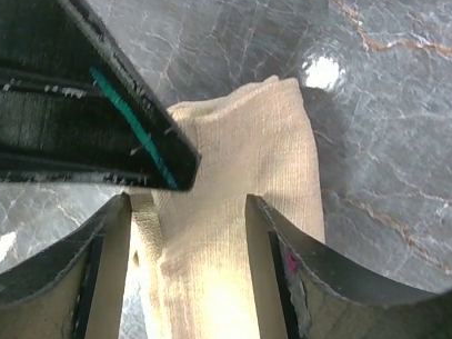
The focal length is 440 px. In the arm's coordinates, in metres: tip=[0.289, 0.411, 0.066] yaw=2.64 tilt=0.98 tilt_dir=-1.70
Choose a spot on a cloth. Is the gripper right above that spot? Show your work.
Cloth: at (253, 137)
Spot straight below the gripper: (215, 200)
Error right in the image ≈ 0.014 m
Error up in the image ≈ 0.025 m
Image right, in the arm's axes = (cos(yaw), sin(yaw)) = (cos(2.64), sin(2.64)) = (-0.877, 0.481)
Image up, in the arm's axes = (-sin(yaw), cos(yaw)) = (-0.481, -0.877)
Move = error right × image right + error up × image up = 0.014 × (-0.877, 0.481) + 0.025 × (-0.481, -0.877) = (-0.024, -0.015) m
Target = tip + move = (0.289, 0.411) + (-0.024, -0.015) = (0.265, 0.396) m
Distance to move = √((-0.024)² + (-0.015)²) = 0.028 m
Lined up (within 0.02 m)? 0.028 ≥ 0.02, so no
